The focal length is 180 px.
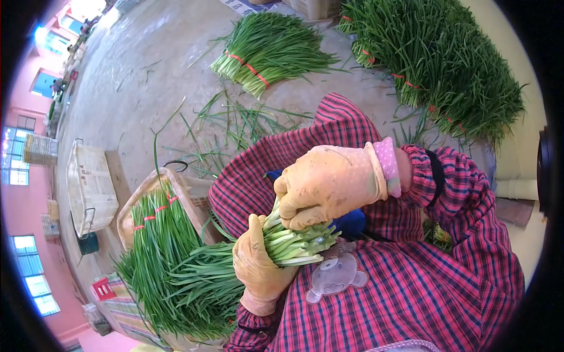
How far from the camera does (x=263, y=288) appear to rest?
233 millimetres

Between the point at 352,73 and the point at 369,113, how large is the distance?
21.6 cm

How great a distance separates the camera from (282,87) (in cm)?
79.0

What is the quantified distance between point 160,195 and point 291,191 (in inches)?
20.60

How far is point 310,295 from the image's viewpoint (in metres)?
0.21

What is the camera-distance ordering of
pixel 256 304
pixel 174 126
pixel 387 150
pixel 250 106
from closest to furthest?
pixel 387 150
pixel 256 304
pixel 250 106
pixel 174 126

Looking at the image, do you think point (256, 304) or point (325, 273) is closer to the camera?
point (325, 273)

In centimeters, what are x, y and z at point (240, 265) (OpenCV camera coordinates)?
(-5.5, 14.4, 24.7)

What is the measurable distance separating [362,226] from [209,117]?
0.83 meters

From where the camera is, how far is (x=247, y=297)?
10.11 inches

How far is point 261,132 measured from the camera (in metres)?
0.79

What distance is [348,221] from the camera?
0.978ft

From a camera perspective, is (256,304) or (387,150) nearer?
(387,150)

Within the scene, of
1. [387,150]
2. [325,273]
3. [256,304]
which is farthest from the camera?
[256,304]

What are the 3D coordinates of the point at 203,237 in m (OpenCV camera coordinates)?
(-0.197, 0.179, 0.443)

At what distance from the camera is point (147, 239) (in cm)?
46.2

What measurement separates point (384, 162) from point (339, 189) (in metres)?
0.05

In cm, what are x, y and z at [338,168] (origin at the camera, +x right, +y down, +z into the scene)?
(6.0, -0.3, 16.9)

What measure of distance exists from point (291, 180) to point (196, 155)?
2.556ft

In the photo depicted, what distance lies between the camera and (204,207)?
0.56 m

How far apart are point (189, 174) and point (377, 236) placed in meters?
0.86

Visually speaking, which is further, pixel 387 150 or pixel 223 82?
pixel 223 82

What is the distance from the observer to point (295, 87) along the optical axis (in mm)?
781
